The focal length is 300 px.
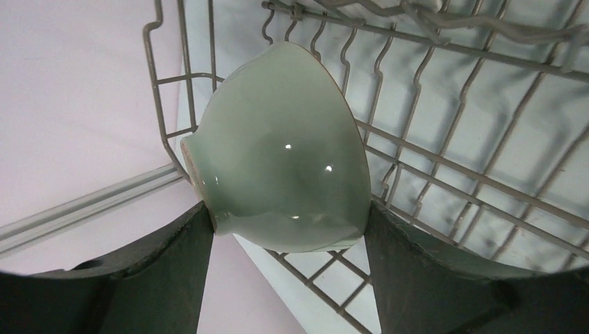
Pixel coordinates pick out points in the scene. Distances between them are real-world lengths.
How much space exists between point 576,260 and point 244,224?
19.7 centimetres

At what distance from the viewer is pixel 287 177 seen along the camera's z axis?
113mm

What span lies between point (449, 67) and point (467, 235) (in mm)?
120

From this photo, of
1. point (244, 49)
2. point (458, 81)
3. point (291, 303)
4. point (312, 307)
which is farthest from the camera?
point (291, 303)

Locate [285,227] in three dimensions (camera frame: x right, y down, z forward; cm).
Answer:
(-0.4, 2.3, 11.8)

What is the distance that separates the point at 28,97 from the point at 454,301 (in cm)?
42.1

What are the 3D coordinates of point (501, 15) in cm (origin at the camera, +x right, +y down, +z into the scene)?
(10.8, -8.0, 15.5)

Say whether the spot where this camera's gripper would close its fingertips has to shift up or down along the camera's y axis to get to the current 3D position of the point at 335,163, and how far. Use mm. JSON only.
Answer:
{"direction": "up", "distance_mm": 19}

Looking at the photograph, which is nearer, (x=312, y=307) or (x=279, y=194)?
(x=279, y=194)

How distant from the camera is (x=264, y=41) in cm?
27.9

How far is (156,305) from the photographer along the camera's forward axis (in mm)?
79

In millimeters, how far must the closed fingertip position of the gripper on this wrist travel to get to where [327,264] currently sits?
207

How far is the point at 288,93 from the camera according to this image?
0.387 ft

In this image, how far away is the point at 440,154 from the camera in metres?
0.21

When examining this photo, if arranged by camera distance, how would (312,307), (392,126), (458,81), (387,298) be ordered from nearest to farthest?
(387,298)
(458,81)
(392,126)
(312,307)

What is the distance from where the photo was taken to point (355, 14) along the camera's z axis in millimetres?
210

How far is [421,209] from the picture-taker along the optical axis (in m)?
0.23

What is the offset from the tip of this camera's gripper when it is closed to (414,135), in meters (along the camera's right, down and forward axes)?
(0.088, -0.041, 0.067)

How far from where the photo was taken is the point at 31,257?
43.3 centimetres

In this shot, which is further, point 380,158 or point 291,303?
point 291,303

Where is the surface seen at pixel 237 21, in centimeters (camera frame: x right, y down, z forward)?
(-5.9, -14.5, 29.5)

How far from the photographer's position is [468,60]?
0.17m

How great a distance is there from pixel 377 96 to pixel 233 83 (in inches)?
5.10

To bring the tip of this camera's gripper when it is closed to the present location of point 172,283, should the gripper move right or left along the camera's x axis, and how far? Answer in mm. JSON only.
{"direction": "left", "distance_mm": 35}

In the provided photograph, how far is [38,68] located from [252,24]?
0.23 m

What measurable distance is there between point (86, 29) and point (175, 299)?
334mm

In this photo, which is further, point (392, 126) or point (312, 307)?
point (312, 307)
